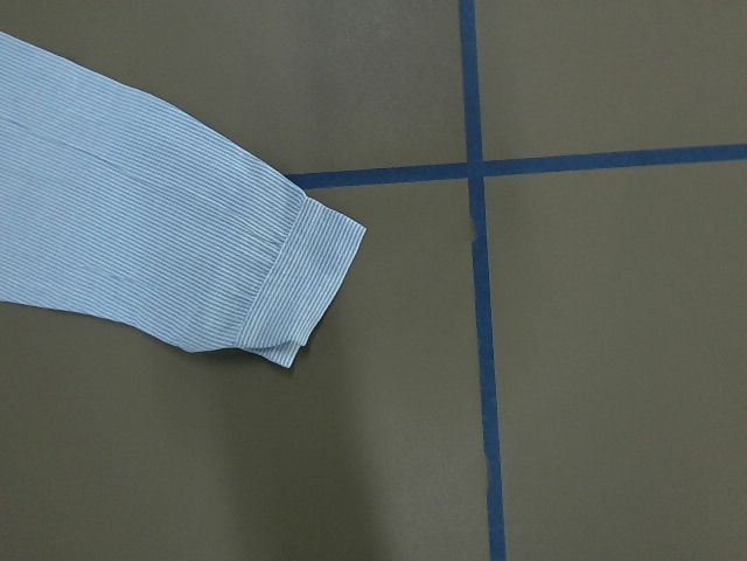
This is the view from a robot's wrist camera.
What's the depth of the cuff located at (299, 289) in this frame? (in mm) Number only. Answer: 343
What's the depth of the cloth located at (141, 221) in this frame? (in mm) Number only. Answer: 352
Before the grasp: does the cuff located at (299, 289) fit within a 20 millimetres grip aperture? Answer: no
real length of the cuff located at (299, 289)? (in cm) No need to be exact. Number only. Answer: 10
